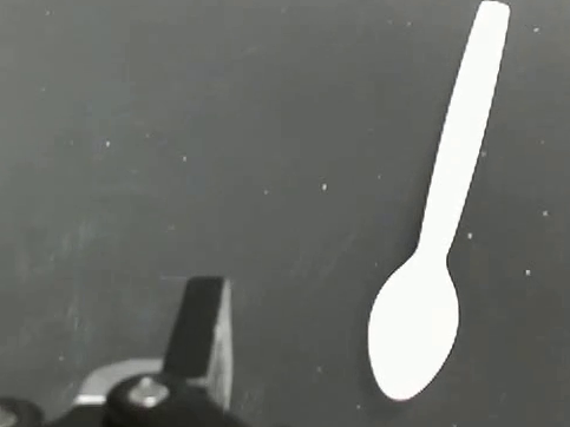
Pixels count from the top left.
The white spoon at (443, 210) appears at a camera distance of 31.3 cm.
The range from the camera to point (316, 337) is 33.6 cm.
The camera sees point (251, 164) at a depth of 31.9 cm.
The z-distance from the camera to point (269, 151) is 31.7 cm.
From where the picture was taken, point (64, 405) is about 35.8 cm away.
